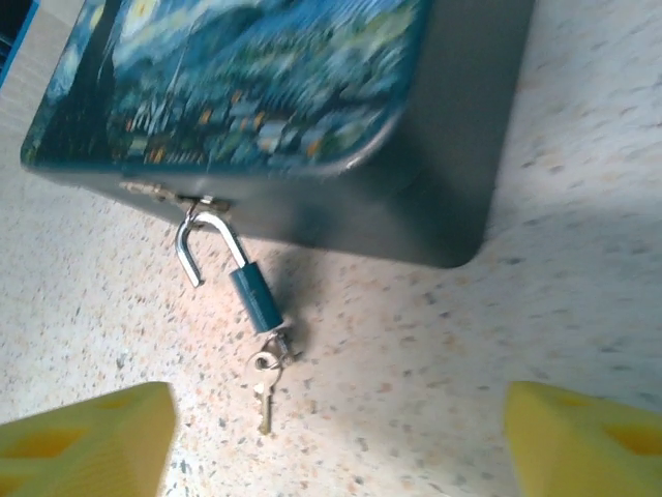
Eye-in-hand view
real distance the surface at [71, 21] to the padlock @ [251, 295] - 48.1cm.
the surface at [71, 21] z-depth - 44.2cm.
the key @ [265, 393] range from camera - 15.4cm.
